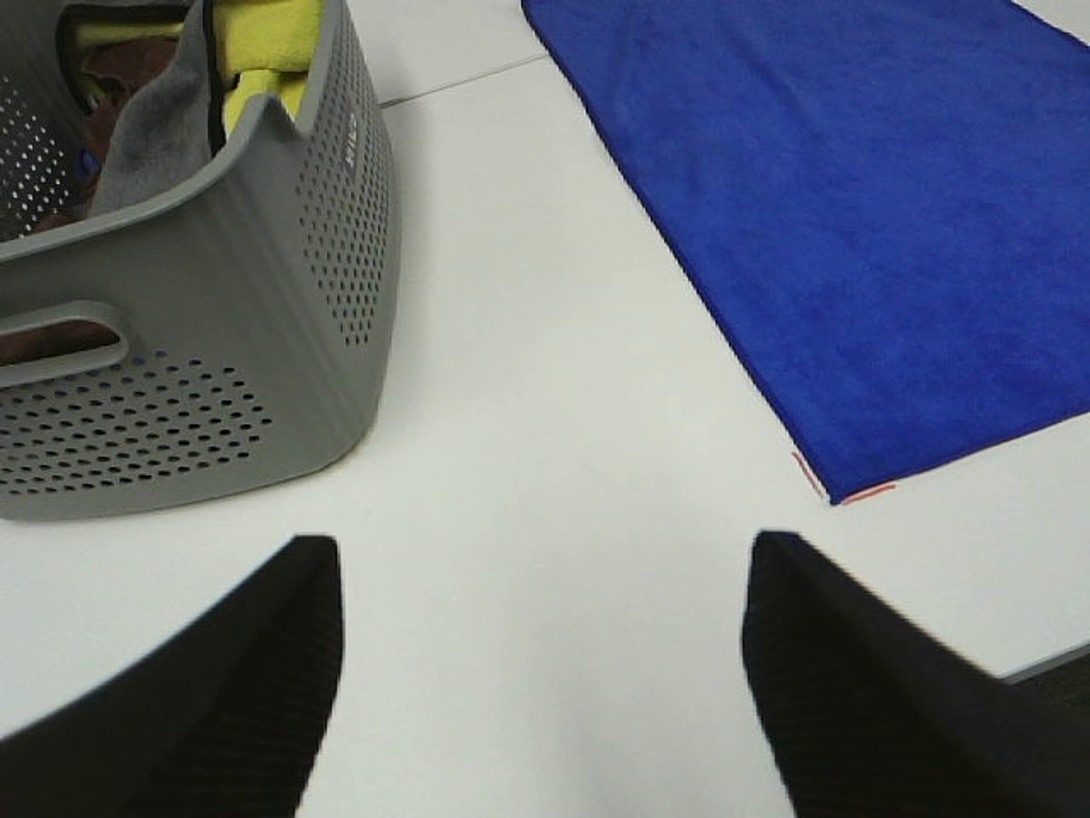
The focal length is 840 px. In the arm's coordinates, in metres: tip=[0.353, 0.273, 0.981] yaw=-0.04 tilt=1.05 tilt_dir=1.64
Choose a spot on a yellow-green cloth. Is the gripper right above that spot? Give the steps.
Yellow-green cloth: pixel (281, 43)
Spot straight below the gripper: below the image
Gap right in the image: about -0.167 m
Gap up in the image: about 0.392 m
Image right, in the arm's axes = (cos(yaw), sin(yaw)) = (cos(-0.04), sin(-0.04)) = (0.999, -0.040)
Image up, in the arm's axes = (-sin(yaw), cos(yaw)) = (0.040, 0.999)
Move = gap right * image right + gap up * image up = -0.167 * (0.999, -0.040) + 0.392 * (0.040, 0.999) = (-0.151, 0.398) m
New position = tip + move = (0.353, 0.273) + (-0.151, 0.398) = (0.202, 0.671) m
Length of the move = sqrt((-0.151)^2 + 0.398^2) = 0.426 m
Lined up (within 0.02 m)? 0.426 >= 0.02, so no
